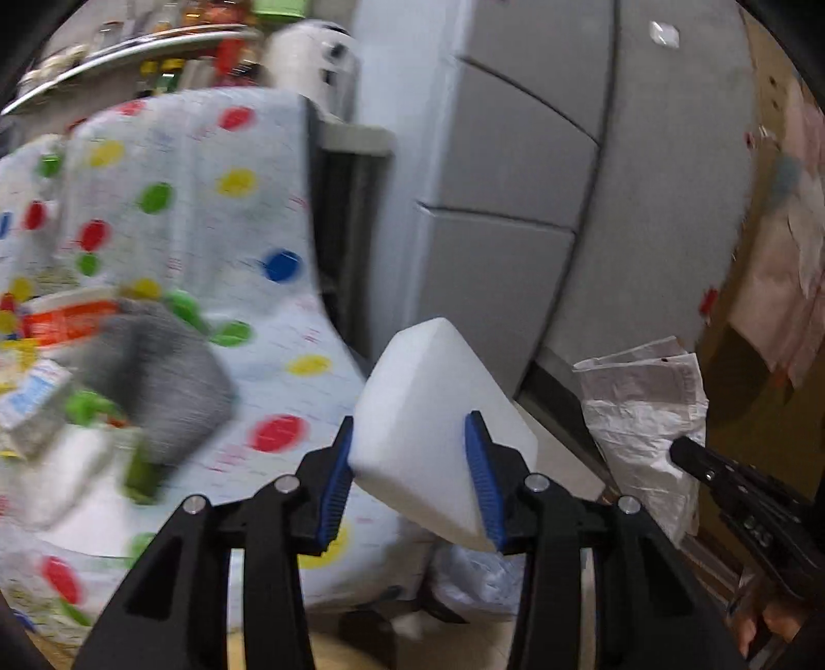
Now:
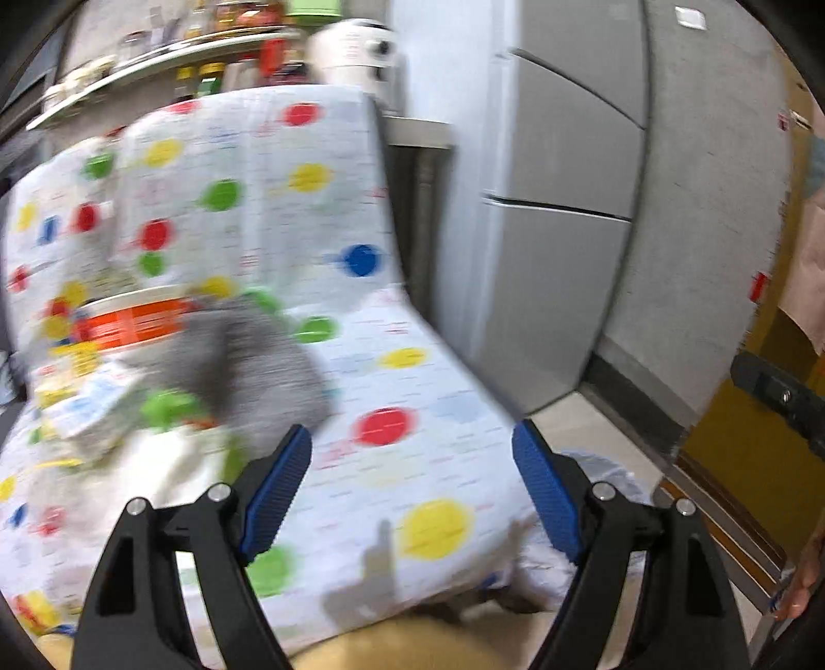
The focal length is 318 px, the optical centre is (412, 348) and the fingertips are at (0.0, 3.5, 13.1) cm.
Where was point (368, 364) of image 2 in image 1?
[275, 371]
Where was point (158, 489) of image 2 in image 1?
[77, 483]
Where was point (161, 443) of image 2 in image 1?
[82, 439]
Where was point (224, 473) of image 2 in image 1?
[129, 471]
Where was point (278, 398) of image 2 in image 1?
[183, 401]
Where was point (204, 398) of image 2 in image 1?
[113, 399]
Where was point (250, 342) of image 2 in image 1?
[160, 346]
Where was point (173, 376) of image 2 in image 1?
[89, 376]
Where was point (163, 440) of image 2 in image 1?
[84, 437]
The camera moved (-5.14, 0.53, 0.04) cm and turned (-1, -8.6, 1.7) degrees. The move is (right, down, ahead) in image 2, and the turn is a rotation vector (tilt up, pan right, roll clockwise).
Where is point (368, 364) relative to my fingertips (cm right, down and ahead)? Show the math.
Same point in image 1: (275, 371)
Lens distortion: too large to triangulate
Depth ~ 34.0 cm
Right of the camera = (x - centre x) * depth / focal length = (368 - 412) * 34.0 / 318 = -4.7 cm
Down from the camera = (y - centre y) * depth / focal length = (364 - 348) * 34.0 / 318 = 1.7 cm
Offset = (right, down, depth) - fingertips = (-4.7, 1.7, 34.0) - (0.0, 3.5, 13.1) = (-4.7, -1.8, 20.9) cm
Between the fingers? no
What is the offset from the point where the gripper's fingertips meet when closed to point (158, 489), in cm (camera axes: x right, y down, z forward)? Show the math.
Same point in image 1: (77, 483)
Lens distortion: too large to triangulate
Depth ~ 16.6 cm
Right of the camera ~ -19.4 cm
Down from the camera ~ 10.8 cm
Offset = (right, down, depth) - fingertips = (-19.4, 10.8, 16.6) - (0.0, 3.5, 13.1) = (-19.4, 7.3, 3.5) cm
Between the fingers? no
